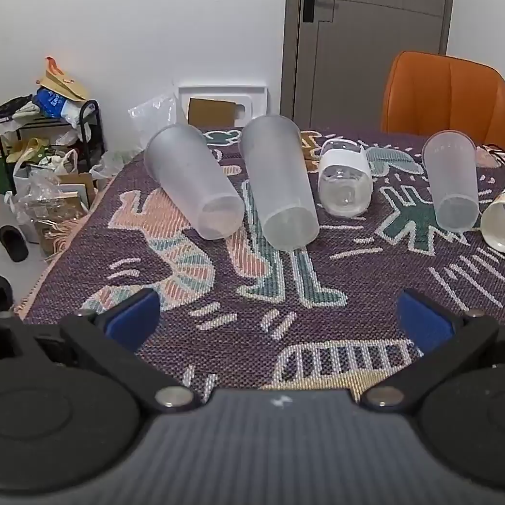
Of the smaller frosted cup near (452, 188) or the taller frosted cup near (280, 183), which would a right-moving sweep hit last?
the smaller frosted cup
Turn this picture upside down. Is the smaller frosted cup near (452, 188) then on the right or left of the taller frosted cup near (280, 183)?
left
